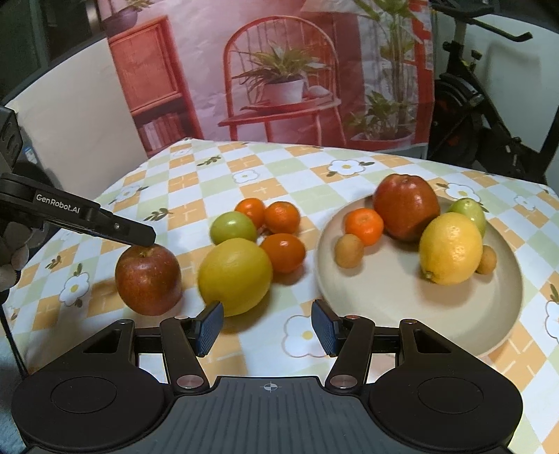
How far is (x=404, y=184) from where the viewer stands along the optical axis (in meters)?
0.21

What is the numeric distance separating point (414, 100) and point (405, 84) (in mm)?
89

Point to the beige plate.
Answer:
[401,314]

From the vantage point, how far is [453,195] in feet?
0.92

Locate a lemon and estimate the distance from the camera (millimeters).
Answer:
[450,247], 159 millimeters

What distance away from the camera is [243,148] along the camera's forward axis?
0.50 m

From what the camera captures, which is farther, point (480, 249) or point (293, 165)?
point (293, 165)

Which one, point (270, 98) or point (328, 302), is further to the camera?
point (270, 98)

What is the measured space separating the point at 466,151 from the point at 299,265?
1.23m

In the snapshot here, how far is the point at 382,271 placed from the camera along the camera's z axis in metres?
0.21

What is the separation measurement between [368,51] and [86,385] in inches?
44.31

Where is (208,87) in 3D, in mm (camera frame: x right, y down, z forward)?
(-198, -518, 730)

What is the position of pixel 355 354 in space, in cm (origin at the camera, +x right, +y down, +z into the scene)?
(2.7, 3.3, 7.1)

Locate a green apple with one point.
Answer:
[233,226]

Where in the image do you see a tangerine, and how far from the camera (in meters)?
(363, 225), 0.223 meters

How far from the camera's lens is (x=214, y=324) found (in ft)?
0.38

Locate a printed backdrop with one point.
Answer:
(279, 69)

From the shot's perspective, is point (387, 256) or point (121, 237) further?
point (387, 256)

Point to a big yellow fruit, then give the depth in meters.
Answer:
(234, 276), 0.186 meters

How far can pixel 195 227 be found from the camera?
319 mm

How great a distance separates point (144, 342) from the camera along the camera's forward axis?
0.278 ft

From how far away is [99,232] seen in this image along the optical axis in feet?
0.56

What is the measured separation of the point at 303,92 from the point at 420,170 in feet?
2.13
